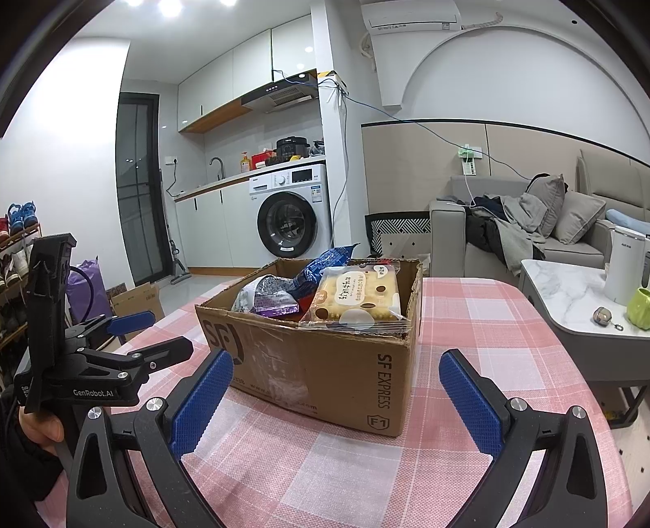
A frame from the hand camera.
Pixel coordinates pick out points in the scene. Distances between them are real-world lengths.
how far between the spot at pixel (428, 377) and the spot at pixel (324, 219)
1.70 metres
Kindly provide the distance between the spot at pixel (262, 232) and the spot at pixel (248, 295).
1.86 metres
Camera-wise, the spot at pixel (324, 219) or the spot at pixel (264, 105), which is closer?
The spot at pixel (324, 219)
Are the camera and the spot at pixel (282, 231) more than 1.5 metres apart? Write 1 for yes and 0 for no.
1
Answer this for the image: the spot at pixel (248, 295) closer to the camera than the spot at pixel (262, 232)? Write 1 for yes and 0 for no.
1
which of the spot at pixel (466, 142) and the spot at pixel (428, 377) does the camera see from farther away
The spot at pixel (466, 142)
